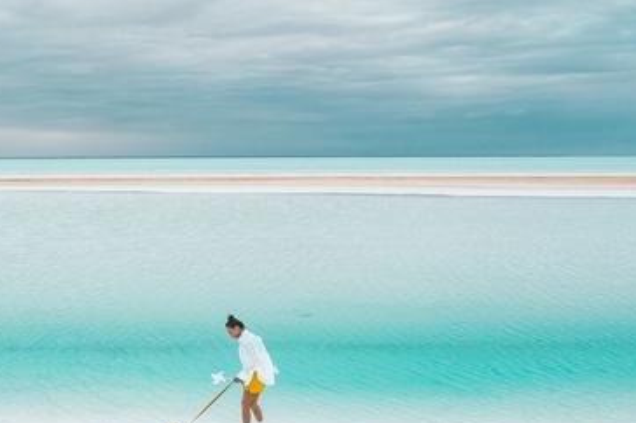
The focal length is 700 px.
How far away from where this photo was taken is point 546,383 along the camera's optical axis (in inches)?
499

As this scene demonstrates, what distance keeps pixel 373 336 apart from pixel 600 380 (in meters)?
4.59

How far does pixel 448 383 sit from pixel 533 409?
1.64 meters

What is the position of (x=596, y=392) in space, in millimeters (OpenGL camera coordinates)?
(4647, -3061, -12261)

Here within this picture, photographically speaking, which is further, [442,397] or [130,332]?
[130,332]

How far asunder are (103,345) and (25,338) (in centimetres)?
196

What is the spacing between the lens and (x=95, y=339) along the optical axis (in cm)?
1468

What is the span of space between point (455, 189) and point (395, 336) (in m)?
56.8

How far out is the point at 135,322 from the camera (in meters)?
16.3

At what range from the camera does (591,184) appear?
78.5 m

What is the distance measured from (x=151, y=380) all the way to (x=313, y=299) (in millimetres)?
7603

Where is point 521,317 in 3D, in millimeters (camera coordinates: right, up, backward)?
(4955, -2625, -17777)

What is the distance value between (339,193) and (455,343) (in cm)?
5217

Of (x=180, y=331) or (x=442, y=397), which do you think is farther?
(x=180, y=331)

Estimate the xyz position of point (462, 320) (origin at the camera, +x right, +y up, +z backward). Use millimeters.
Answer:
(3435, -2656, -17272)

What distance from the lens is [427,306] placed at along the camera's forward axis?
18.7 meters

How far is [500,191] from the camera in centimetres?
6847

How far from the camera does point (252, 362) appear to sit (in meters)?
9.01

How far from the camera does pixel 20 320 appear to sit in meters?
16.3

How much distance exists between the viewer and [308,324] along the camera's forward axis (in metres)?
16.5
